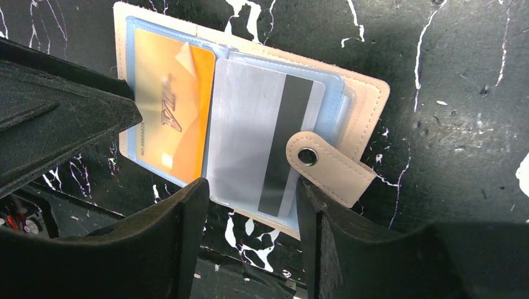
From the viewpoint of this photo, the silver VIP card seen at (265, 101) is 13 cm away.
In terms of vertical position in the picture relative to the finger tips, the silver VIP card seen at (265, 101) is further up.
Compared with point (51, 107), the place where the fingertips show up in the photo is lower.
